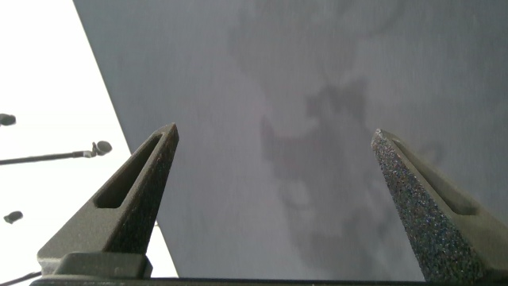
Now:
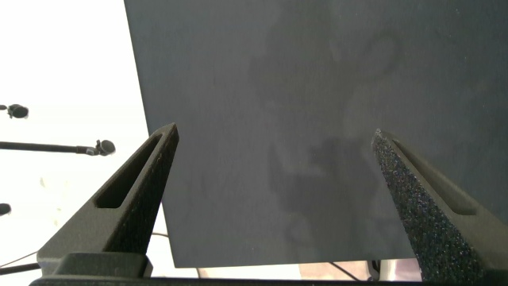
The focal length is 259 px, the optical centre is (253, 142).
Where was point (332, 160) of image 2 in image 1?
[336, 196]
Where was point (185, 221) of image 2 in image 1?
[191, 257]
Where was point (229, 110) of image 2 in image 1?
[221, 147]
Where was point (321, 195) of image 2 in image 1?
[327, 230]
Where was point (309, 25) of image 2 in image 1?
[300, 50]
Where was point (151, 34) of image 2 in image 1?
[122, 67]
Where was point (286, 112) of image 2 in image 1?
[283, 148]
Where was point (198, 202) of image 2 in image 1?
[201, 240]
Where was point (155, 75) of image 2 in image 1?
[135, 112]
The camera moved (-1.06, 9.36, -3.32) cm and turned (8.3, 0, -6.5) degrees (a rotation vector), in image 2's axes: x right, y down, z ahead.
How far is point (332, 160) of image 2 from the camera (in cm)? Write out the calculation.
In image 1: (336, 196)
Lens distortion: small
Without the rotation = (336, 196) rotated by (-8.3, 0, 6.5) degrees = (331, 246)
Shift in y = 246 - 160 = 86 px
Pixels from centre = 246 - 142 = 104 px
Depth = (focal length * move down - pixels from centre * move ahead) / shift = (259 * 9.36 - 104 * (-3.32)) / 86 = (2424.24 - (-345.28)) / 86 = 2769.52 / 86 = 32.2 cm
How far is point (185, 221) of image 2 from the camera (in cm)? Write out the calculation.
In image 1: (191, 257)
Lens distortion: small
Without the rotation = (191, 257) rotated by (-8.3, 0, 6.5) degrees = (170, 297)
Shift in y = 297 - 221 = 76 px
Pixels from centre = 297 - 142 = 155 px
Depth = (focal length * move down - pixels from centre * move ahead) / shift = (259 * 9.36 - 155 * (-3.32)) / 76 = (2424.24 - (-514.6)) / 76 = 2938.84 / 76 = 38.7 cm
